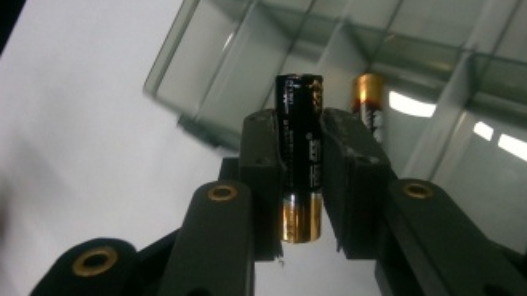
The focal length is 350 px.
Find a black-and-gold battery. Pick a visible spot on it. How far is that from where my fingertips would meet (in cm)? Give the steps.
Where the fingertips would meet: pixel (300, 167), depth ≈ 11.2 cm
Black-and-gold battery: pixel (300, 157), depth ≈ 9.5 cm
Forward = object depth - fingertip depth = 9.5 - 11.2 = -1.7 cm
Right of the fingertips ≈ -0.1 cm
Down from the fingertips ≈ -0.4 cm
Straight-line distance = sqrt(forward^2 + right^2 + down^2) = sqrt((-1.7)^2 + (-0.1)^2 + (-0.4)^2) = 1.7 cm
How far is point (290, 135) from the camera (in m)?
0.095
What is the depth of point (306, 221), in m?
0.098
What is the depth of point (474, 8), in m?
0.152
